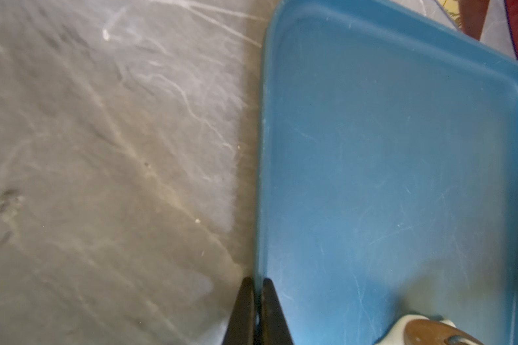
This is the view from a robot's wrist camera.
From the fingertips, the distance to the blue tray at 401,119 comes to 121 mm.
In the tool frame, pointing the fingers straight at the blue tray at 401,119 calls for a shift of 87 mm right and 52 mm up.
